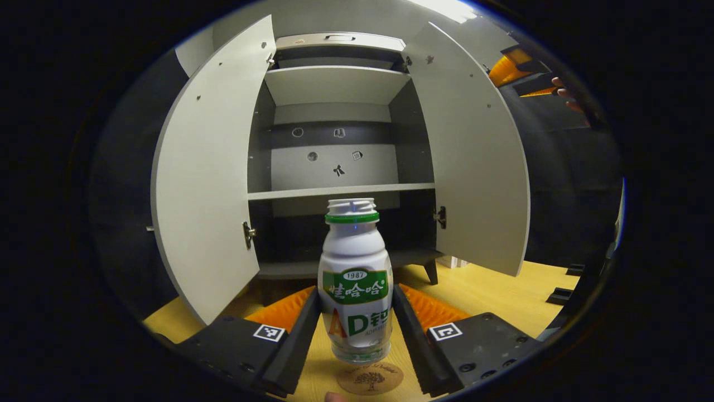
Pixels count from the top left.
**Question:** So how far away from us is the white bottle in this picture? Answer "not visible" if you can't see it.
**Answer:** 10.9 cm

**Question:** Guess how far the point at [457, 86] is from the lens.
**Answer:** 25.4 cm

**Question:** how much further is the grey cabinet seen at [334, 167] than the point at [451, 229] from the cam
Answer "not visible" if you can't see it.
**Answer:** 29.3 cm

**Question:** Estimate the distance that separates the point at [344, 164] and the point at [231, 157].
**Answer:** 44.4 cm

